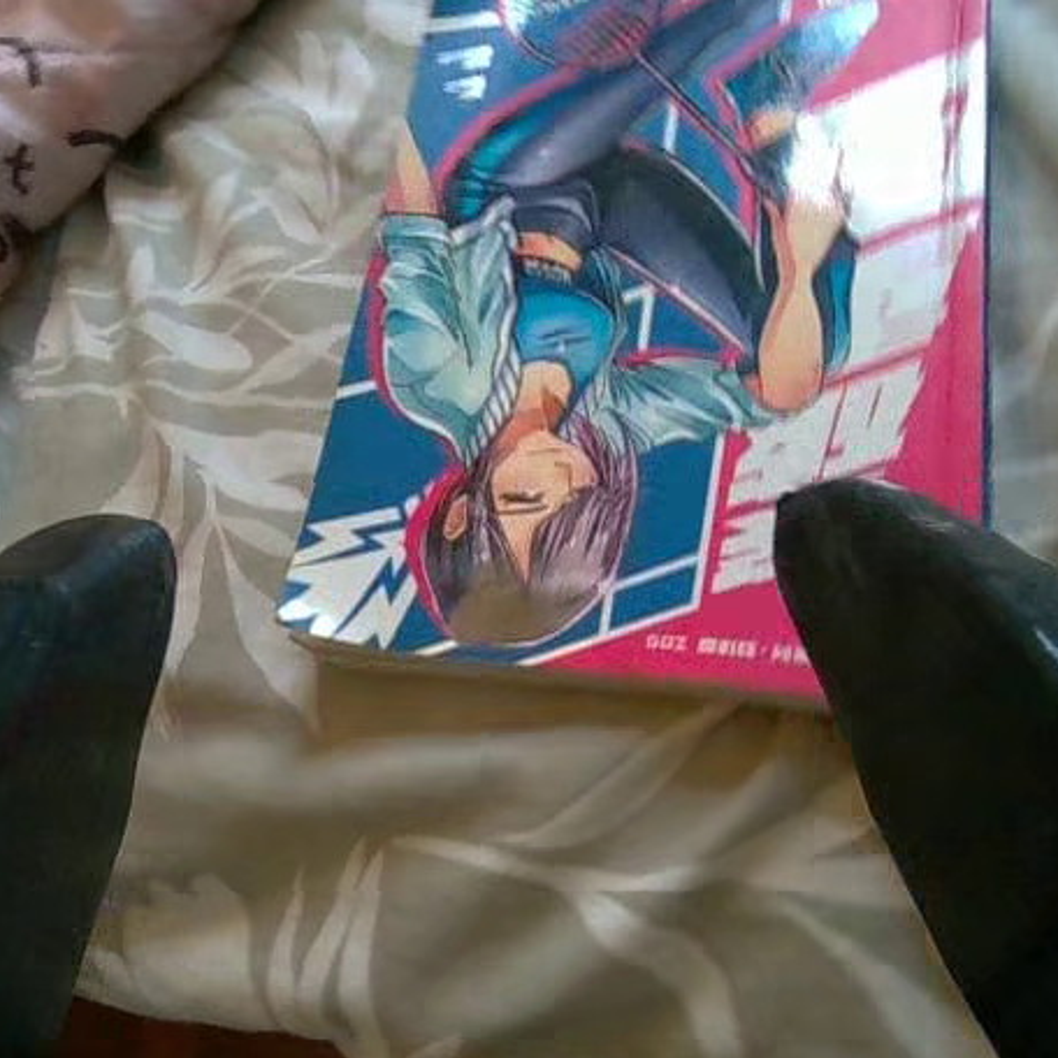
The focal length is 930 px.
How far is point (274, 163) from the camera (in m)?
0.29
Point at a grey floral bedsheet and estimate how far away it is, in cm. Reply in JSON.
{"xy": [632, 894], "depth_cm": 18.2}
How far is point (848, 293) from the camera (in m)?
0.20
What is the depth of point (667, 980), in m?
0.18
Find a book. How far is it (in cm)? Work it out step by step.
Location: (674, 291)
Edges: (360, 301), (986, 360)
Size in pixels = sqrt((986 - 360)^2 + (360 - 301)^2) = 629 px
True size ≈ 14.9 cm
Distance = focal length * true size / size in pixels = 930 * 14.9 / 629 = 22.0 cm
